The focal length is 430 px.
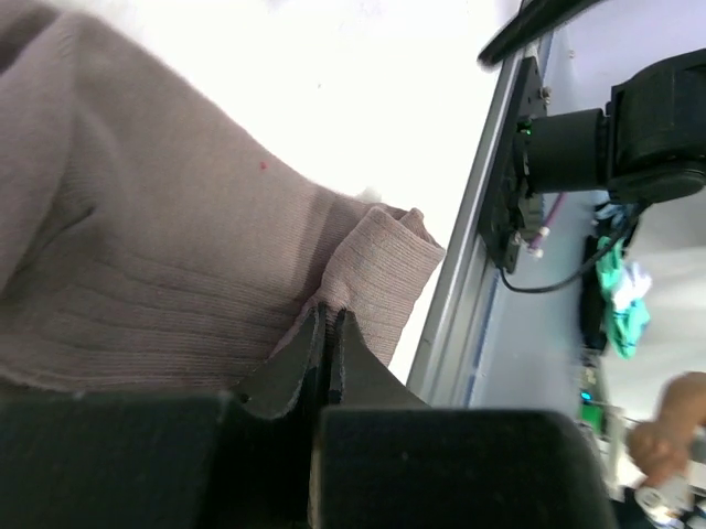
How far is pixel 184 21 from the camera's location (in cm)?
12.4

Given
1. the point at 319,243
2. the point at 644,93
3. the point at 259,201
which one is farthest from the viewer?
the point at 644,93

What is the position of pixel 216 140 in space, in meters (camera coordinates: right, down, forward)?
(-0.041, -0.038, 0.130)

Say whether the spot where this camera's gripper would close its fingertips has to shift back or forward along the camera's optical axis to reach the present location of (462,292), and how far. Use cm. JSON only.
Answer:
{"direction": "forward", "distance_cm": 14.0}

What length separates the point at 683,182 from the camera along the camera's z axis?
0.900 ft

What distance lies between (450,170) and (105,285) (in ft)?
0.728

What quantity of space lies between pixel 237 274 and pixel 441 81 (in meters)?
0.197

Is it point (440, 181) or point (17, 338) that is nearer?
point (17, 338)

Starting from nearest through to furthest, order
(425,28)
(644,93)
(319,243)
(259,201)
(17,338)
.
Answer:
(17,338) < (259,201) < (319,243) < (425,28) < (644,93)

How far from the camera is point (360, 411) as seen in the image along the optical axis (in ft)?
0.109

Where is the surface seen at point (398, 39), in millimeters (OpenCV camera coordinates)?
(25, -118, 222)

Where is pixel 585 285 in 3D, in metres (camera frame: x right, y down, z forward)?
(0.360, 0.029, 0.660)

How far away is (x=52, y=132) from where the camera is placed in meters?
0.089

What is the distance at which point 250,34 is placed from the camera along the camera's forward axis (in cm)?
14.4

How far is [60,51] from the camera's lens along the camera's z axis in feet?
0.301

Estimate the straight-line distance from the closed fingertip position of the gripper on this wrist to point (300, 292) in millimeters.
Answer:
16

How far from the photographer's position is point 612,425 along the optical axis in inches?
31.75

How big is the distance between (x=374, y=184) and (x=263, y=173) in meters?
0.075

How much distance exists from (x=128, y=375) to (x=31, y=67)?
0.072 m

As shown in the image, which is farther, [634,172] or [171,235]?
[634,172]

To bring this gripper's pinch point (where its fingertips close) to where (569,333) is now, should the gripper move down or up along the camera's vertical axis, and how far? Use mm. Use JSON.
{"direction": "down", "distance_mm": 75}

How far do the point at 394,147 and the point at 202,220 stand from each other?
12.5 centimetres

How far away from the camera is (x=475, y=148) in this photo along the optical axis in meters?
0.311

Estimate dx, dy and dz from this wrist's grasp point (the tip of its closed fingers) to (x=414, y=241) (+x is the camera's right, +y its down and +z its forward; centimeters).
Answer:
(2.8, -2.7, 0.6)

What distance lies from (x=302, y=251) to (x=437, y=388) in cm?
14.9

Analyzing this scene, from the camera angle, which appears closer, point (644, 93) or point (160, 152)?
point (160, 152)

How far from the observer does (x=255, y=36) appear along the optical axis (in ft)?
0.478
